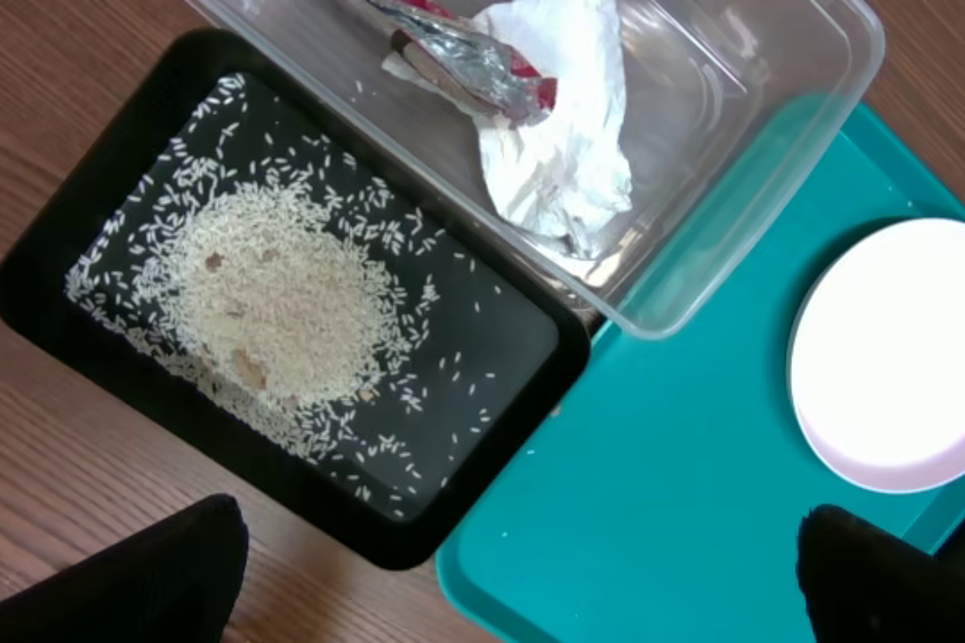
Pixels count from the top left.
From the lens, the matte black tray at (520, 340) is about 14.4 inches away.
